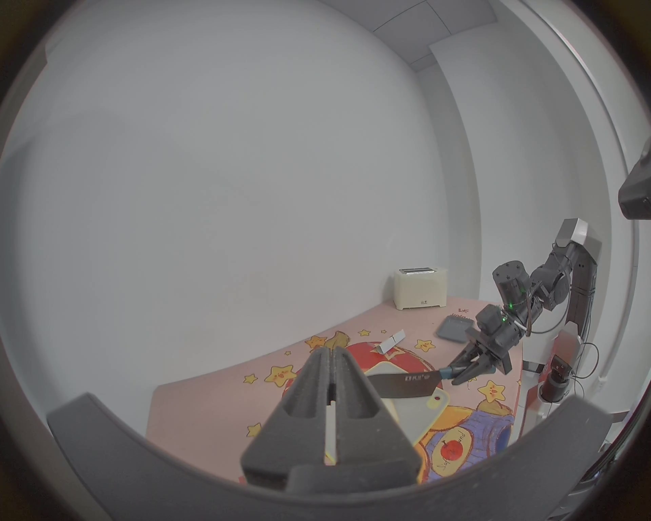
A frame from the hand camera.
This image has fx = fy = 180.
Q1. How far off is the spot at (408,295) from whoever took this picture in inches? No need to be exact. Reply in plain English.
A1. 26in or so.

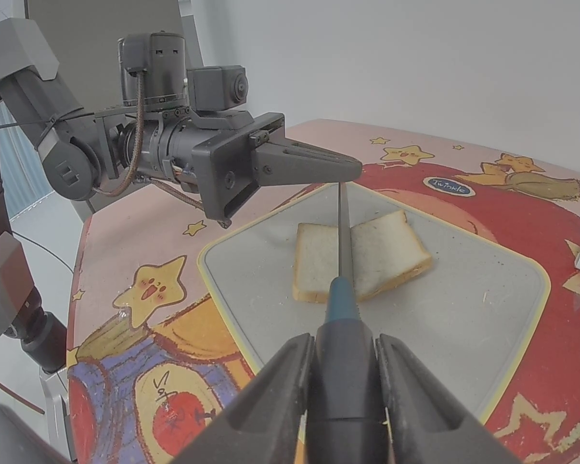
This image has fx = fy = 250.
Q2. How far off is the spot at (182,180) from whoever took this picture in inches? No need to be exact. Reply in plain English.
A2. 7in or so.

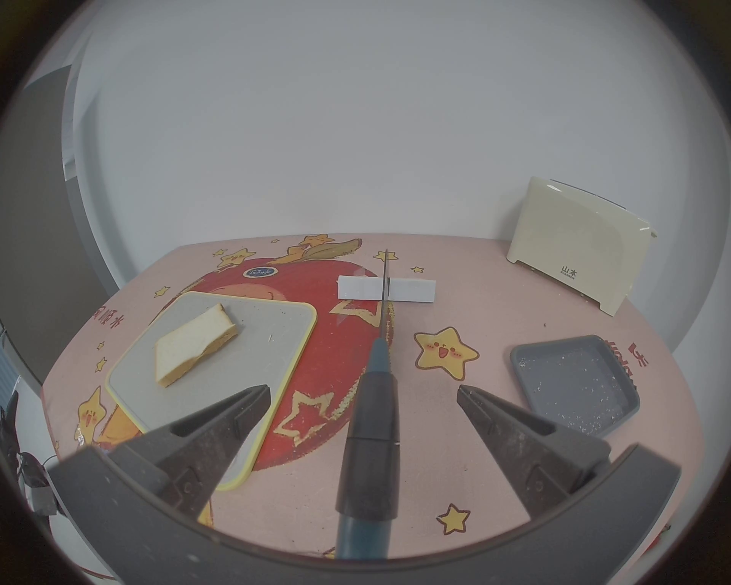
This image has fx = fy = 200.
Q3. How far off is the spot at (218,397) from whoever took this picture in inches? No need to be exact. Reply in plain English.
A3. 5in or so.

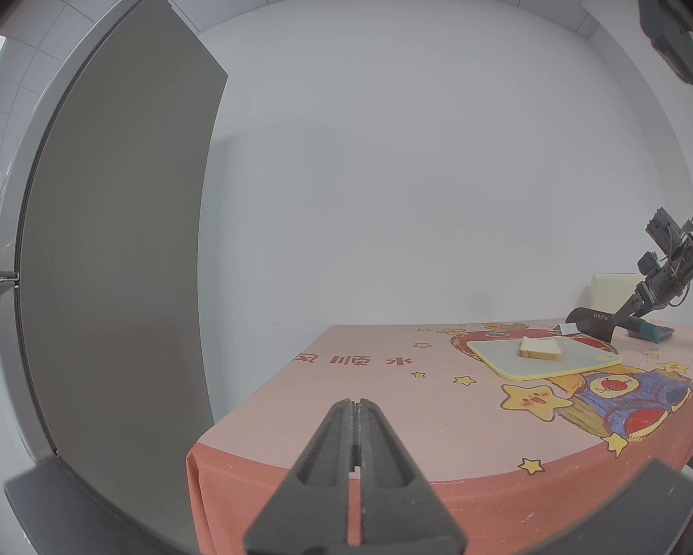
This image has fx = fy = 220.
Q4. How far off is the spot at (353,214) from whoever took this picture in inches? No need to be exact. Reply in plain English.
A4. 25in or so.

